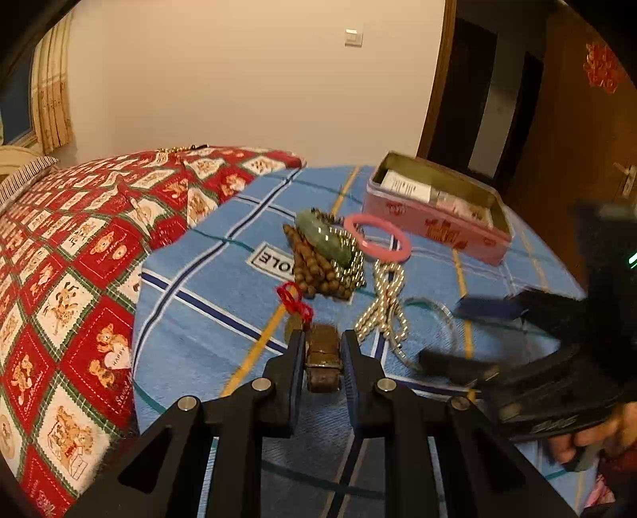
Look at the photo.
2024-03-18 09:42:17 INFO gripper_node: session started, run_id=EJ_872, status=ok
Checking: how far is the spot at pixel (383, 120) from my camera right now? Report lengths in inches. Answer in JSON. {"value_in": 44}
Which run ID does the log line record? The log line records the run ID EJ_872.
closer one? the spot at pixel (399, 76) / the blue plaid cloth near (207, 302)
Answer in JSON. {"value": "blue plaid cloth near (207, 302)"}
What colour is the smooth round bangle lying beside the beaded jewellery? Pink
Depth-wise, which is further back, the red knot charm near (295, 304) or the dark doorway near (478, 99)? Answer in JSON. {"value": "dark doorway"}
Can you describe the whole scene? A black gripper reaches over a blue striped and plaid cloth holding beaded jewellery, a pink bangle and an open pink box. To the left is a red patchwork-patterned cover with teddy bear pictures. Behind them are a plain pale wall with a light switch and a doorway, and a person's hand shows at the right edge.
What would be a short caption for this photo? Robot gripper reaching toward assorted jewellery
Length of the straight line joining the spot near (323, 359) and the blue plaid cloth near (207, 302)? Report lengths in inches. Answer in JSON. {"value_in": 4}
